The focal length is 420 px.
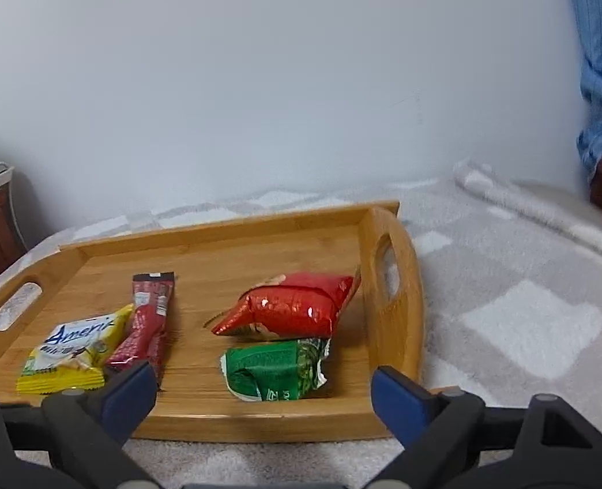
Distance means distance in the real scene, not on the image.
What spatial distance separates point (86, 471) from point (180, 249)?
37.7 cm

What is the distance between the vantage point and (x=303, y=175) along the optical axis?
636 millimetres

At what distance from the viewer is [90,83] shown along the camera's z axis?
593mm

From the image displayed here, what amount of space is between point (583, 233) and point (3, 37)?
0.88 m

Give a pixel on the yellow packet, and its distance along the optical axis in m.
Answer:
(74, 356), 0.241 m

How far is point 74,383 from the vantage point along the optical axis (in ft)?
0.75

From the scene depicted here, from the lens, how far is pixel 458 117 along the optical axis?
57.2cm

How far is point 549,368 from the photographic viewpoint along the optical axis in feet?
0.71

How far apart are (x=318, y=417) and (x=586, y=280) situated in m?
0.25

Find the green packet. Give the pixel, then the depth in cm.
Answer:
[276,368], 21.4 cm

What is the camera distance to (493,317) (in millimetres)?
270

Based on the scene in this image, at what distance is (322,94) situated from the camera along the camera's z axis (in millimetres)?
580

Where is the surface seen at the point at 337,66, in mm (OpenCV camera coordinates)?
(53, -246, 559)

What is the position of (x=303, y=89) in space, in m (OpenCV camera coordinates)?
(0.006, -0.218, 0.579)

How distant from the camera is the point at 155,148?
0.64m

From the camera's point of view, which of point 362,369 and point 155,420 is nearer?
point 155,420

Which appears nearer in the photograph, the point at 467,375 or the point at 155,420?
the point at 155,420

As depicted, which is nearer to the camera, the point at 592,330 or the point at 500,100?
the point at 592,330

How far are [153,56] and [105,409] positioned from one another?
0.60 meters
